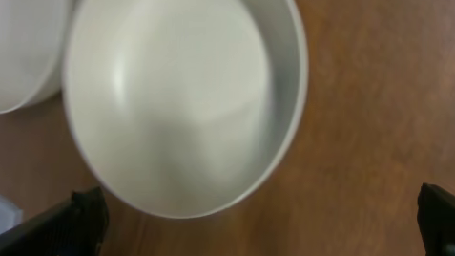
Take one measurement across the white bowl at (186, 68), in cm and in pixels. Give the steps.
Actual size ≈ 18.9 cm
Opposite edges: (69, 50), (305, 93)
Apparent size = √((305 - 69)² + (93 - 50)²) = 240 px
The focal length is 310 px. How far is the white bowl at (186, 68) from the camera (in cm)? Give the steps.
Depth = focal length × actual size / apparent size = 310 × 18.9 / 240 = 24.4 cm
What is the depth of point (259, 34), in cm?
24.1
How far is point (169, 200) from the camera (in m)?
0.23
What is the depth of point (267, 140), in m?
0.24
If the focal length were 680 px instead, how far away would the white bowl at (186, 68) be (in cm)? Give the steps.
Depth = focal length × actual size / apparent size = 680 × 18.9 / 240 = 53.5 cm
